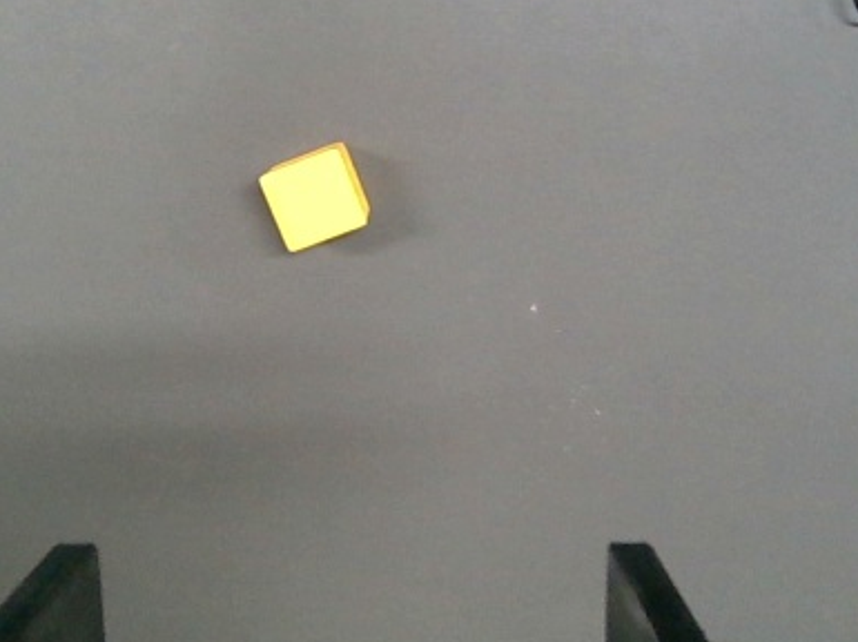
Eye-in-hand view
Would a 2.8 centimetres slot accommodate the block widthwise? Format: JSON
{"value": false}
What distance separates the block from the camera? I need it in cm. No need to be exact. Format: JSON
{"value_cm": 52}
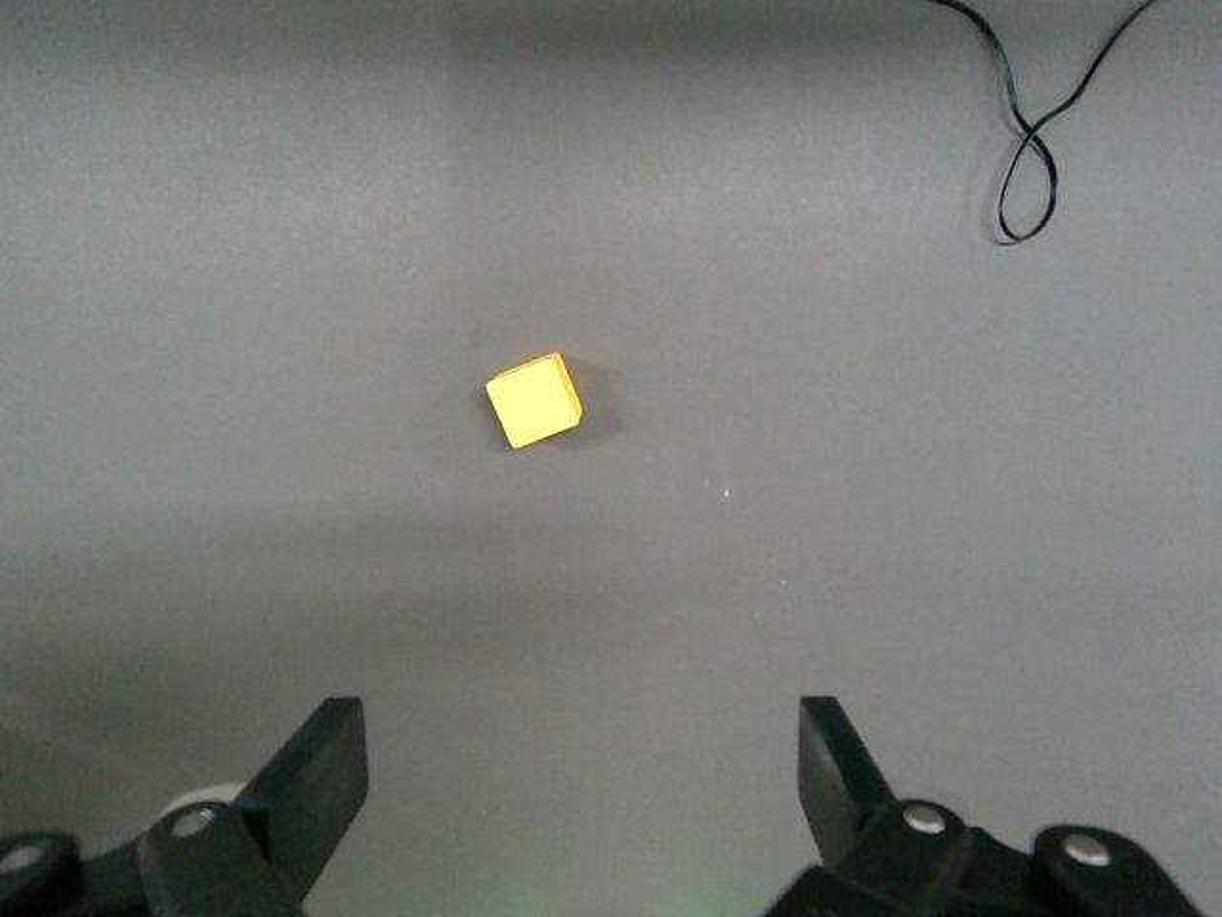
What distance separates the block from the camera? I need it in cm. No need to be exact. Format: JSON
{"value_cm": 51}
